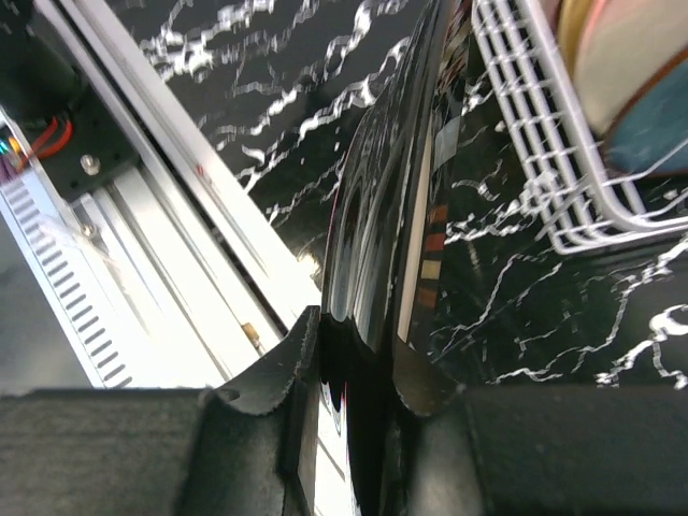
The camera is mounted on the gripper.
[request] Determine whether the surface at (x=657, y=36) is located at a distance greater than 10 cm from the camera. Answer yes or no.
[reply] Yes.
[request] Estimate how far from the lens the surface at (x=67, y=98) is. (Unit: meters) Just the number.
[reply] 0.344
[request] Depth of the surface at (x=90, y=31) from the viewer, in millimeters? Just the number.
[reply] 393
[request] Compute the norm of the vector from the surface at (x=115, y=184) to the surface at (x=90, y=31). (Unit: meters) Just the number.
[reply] 0.168
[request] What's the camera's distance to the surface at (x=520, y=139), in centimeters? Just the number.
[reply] 33.3
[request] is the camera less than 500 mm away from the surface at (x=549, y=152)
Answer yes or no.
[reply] Yes.
